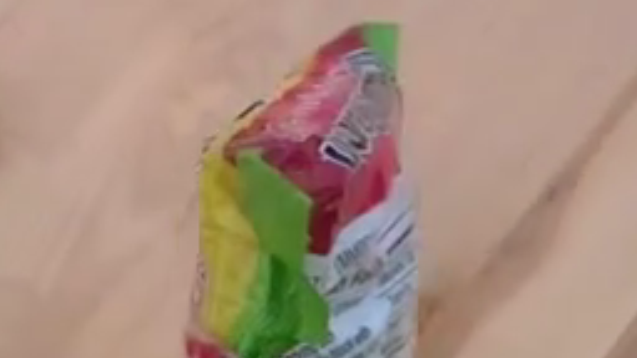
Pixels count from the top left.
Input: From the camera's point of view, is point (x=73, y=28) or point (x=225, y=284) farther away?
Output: Point (x=73, y=28).
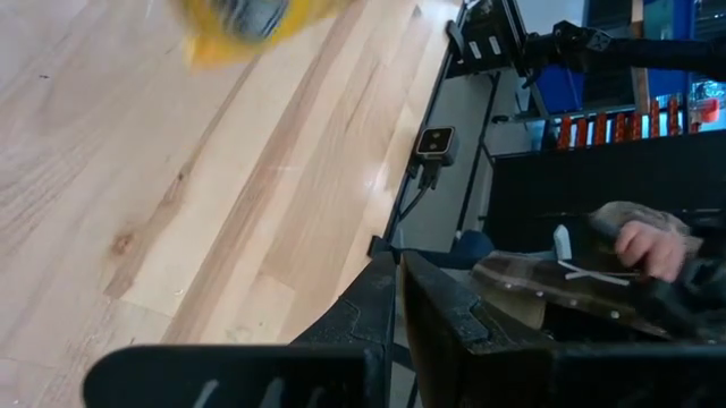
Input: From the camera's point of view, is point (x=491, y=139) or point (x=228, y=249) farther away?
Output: Point (x=491, y=139).
